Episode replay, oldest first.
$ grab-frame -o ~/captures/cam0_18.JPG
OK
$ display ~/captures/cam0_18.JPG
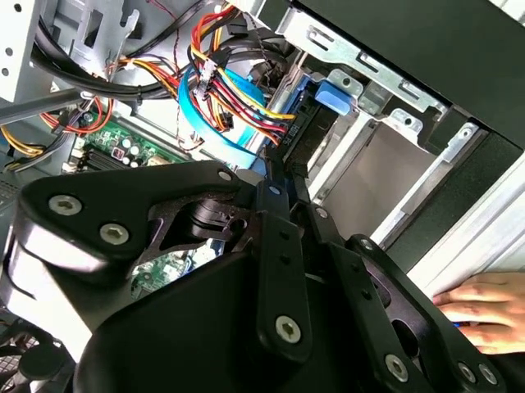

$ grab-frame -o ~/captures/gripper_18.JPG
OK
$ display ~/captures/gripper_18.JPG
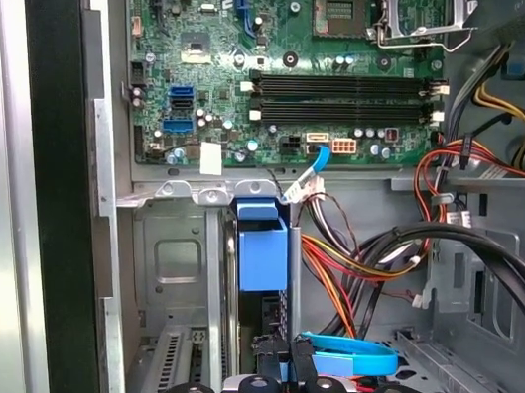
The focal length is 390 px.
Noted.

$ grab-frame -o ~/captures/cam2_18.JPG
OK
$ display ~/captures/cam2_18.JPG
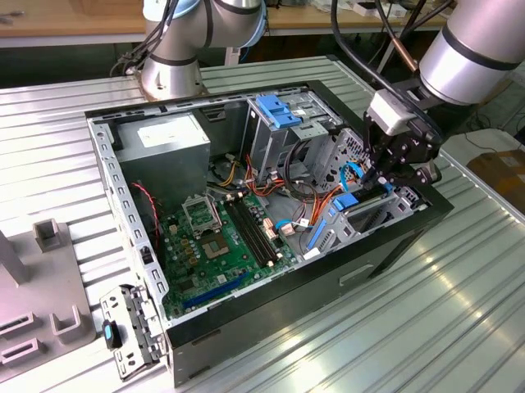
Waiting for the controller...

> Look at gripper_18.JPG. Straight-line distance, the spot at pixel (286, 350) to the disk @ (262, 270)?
0.034 meters.
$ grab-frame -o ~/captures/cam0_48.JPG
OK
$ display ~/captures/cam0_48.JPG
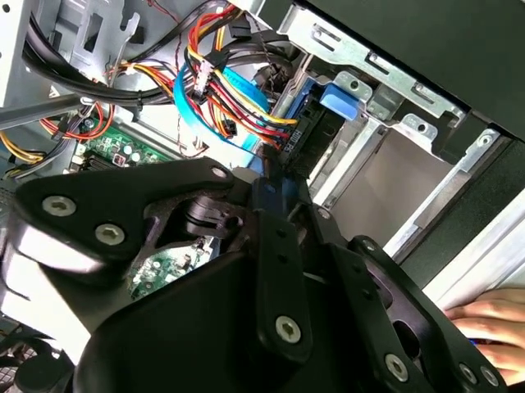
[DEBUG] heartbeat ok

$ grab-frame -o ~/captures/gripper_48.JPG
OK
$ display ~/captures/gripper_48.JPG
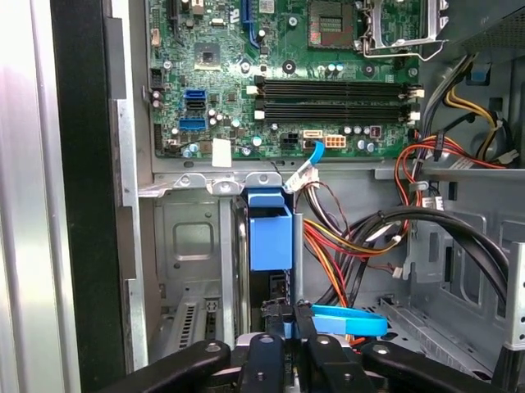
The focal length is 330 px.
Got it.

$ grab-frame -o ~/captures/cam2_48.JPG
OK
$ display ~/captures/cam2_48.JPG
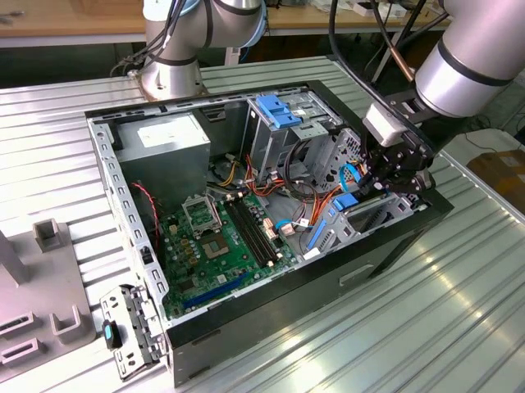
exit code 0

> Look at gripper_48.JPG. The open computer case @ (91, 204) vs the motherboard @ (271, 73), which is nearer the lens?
The open computer case.
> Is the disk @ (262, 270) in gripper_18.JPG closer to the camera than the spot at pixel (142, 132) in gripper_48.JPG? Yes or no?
Yes.
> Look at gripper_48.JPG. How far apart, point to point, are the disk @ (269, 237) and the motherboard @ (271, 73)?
0.184 meters.
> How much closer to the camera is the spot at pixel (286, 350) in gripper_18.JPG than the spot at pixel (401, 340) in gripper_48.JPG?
0.111 meters.
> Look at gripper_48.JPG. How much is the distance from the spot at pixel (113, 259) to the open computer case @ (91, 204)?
0.024 meters.
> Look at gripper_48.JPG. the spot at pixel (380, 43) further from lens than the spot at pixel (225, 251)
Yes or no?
Yes.
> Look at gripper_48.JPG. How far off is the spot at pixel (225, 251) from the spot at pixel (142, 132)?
0.150 meters.
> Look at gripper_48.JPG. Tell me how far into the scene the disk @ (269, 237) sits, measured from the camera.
0.158 meters.
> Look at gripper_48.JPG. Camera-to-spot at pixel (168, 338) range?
0.240 meters.
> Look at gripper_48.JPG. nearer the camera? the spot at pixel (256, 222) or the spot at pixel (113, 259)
The spot at pixel (113, 259).
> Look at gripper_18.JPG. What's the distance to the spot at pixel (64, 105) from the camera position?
0.140 meters.
